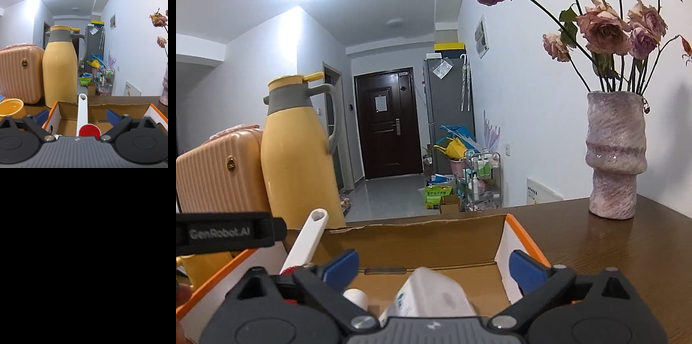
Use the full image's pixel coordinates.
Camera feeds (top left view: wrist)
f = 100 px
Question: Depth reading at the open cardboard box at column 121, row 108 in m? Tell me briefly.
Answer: 0.289 m or so.

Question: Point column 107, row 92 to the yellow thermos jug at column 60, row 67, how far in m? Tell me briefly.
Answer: approx 1.882 m

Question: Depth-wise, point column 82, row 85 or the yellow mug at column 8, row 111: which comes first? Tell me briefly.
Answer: That would be the yellow mug at column 8, row 111.

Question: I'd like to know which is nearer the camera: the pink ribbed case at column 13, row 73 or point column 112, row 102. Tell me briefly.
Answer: the pink ribbed case at column 13, row 73

